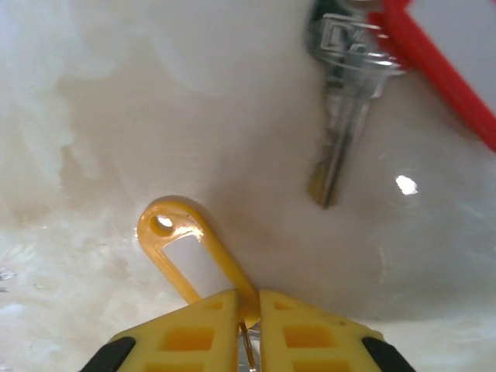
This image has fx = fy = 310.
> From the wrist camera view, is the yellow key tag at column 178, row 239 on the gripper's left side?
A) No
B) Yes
B) Yes
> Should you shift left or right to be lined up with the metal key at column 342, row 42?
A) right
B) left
A) right
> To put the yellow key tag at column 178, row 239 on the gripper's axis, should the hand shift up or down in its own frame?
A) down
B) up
B) up
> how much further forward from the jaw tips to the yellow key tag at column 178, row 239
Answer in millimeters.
5 mm.
